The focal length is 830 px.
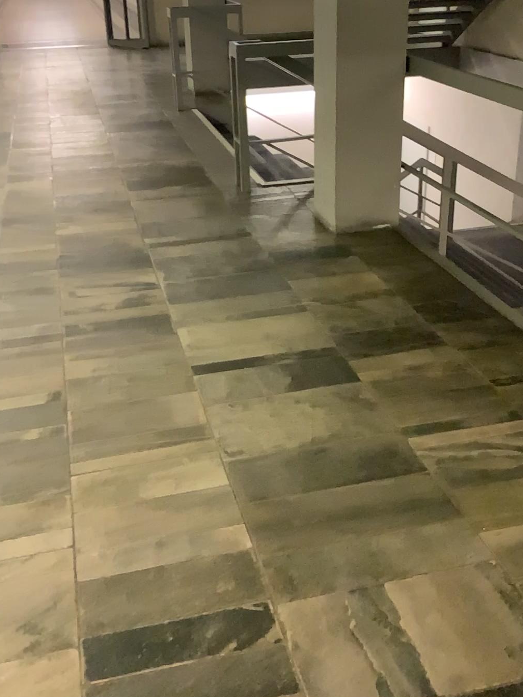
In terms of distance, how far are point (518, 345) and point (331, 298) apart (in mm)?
851

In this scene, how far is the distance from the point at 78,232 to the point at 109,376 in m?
1.68

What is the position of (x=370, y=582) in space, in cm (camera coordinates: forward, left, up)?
(207, -27, -57)

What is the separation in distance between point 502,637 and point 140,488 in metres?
1.07

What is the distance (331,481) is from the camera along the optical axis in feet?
8.05

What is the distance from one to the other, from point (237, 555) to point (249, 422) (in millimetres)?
649

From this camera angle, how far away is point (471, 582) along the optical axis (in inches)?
81.0

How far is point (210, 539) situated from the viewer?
223 centimetres

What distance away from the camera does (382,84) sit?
4164mm

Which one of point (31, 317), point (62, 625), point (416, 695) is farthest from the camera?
point (31, 317)

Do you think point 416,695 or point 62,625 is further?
point 62,625

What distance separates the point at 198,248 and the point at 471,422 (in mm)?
1998

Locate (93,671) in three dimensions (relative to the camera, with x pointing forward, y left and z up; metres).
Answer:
(1.85, 0.36, -0.70)

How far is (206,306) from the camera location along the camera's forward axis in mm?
3602

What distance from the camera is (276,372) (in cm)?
305

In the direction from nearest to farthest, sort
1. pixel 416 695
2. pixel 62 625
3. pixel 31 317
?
1. pixel 416 695
2. pixel 62 625
3. pixel 31 317

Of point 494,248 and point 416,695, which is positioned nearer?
point 416,695

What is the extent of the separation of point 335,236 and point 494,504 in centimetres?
231

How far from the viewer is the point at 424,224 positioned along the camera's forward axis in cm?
423

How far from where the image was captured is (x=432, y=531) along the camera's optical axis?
2.23 metres

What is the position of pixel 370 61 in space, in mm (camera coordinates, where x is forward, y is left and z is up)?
(4088, -547, 1446)

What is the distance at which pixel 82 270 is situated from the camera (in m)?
3.99

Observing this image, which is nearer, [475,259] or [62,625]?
[62,625]
